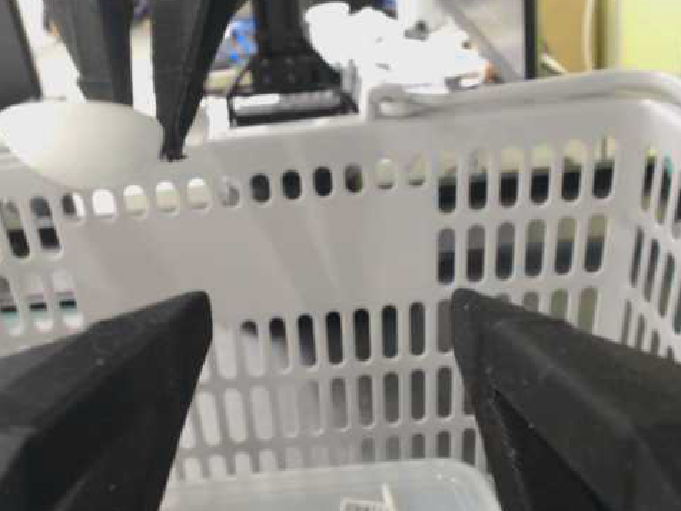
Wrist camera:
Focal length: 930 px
<question>Report the depth difference of the surface at (13,286) with respect to the surface at (39,447).
(A) 12.2 cm (B) 5.6 cm (C) 26.3 cm</question>
<answer>(C)</answer>
<question>For this image, is the surface at (445,199) less than 10 cm away from the camera?
(A) No (B) Yes</question>
<answer>(A)</answer>
<question>the depth at the surface at (281,329)?
(A) 35.3 cm (B) 55.8 cm</question>
<answer>(A)</answer>
